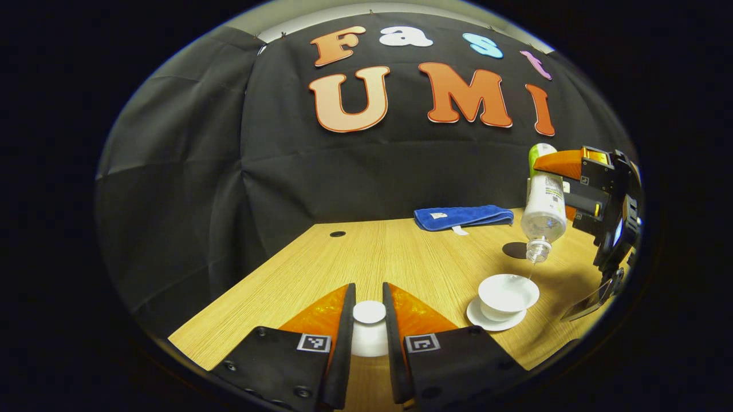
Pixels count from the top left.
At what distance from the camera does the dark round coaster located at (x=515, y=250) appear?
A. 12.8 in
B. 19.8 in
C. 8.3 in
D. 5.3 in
A
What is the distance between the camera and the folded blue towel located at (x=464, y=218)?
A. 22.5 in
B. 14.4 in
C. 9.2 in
A
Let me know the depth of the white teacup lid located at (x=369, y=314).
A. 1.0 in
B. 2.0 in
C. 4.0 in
C
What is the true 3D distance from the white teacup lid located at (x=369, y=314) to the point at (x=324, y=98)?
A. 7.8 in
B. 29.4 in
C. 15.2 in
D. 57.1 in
B
